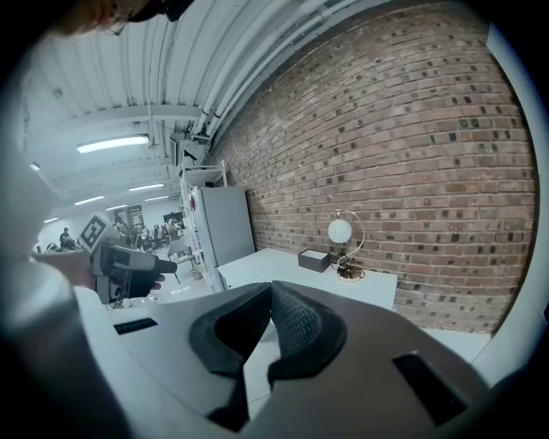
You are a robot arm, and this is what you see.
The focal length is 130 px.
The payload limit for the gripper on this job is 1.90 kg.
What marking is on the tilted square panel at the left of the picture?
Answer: It has a black-and-white, blocky square pattern like a printed marker.
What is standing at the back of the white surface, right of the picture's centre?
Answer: It is a lamp with a round white globe and a gold-coloured ring and base.
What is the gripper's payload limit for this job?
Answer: 1.90 kg
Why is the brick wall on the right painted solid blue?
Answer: It isn't blue; the bricks are reddish-brown with some darker ones scattered among them.
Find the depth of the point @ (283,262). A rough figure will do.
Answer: 102 centimetres
